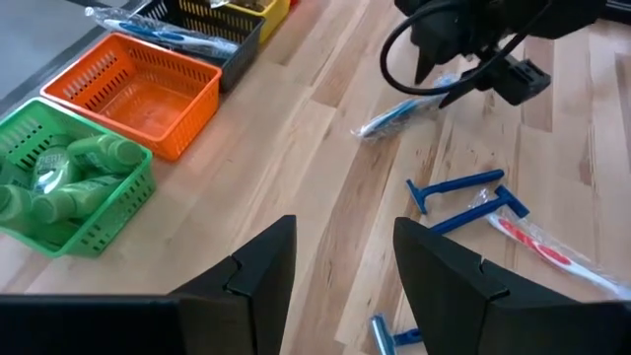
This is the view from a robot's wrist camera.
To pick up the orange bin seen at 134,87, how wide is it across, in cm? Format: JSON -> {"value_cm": 15.3}
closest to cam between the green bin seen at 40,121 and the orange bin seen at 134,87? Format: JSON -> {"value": "green bin"}
